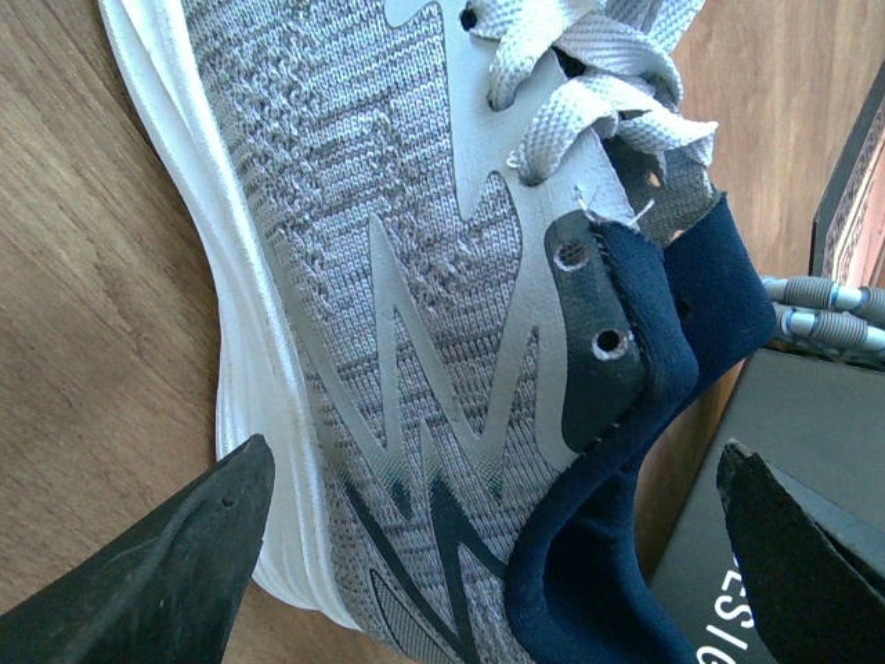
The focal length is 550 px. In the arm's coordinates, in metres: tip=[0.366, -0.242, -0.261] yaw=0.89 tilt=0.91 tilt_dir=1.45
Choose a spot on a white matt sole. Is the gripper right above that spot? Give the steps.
White matt sole: at (237, 306)
Going straight down, the gripper lands at: (489, 455)
Offset right in the picture ~ -0.015 m
Offset up in the picture ~ 0.025 m
Picture right, in the arm's axes = (cos(yaw), sin(yaw)) = (cos(0.89), sin(0.89)) = (0.629, 0.777)
Picture up, in the arm's axes = (-sin(yaw), cos(yaw)) = (-0.777, 0.629)
Move = offset right * picture right + offset up * picture up = -0.015 * (0.629, 0.777) + 0.025 * (-0.777, 0.629) = (-0.029, 0.004) m
Goal = tip + move = (0.366, -0.242) + (-0.029, 0.004) = (0.337, -0.238) m
Distance to move = sqrt((-0.029)**2 + 0.004**2) = 0.029 m
Lined up (within 0.02 m)? 0.029 >= 0.02, so no
